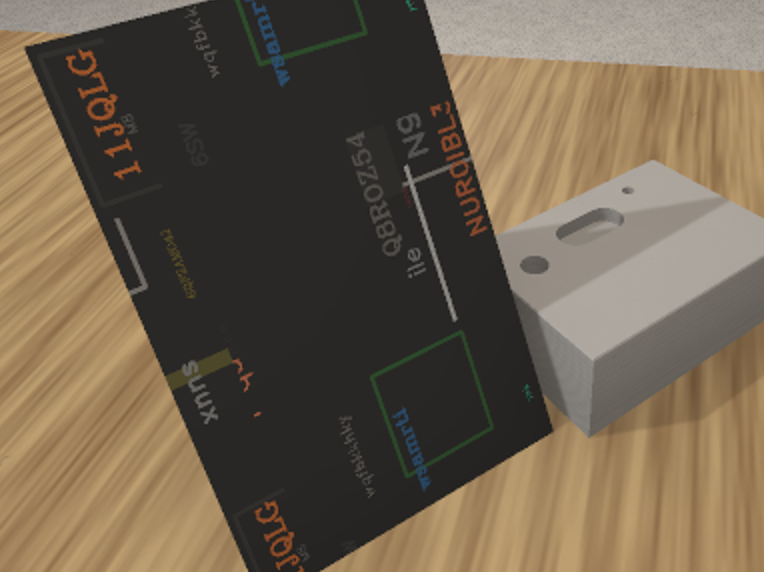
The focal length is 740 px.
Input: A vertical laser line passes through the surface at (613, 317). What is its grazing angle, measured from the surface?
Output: 90 deg.
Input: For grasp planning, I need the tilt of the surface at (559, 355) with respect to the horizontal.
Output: 90 deg.
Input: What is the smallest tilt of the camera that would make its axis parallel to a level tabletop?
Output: 41 deg.
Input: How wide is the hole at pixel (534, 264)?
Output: 1 centimetre.
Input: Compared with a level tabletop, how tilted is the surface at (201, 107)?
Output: 65 deg.
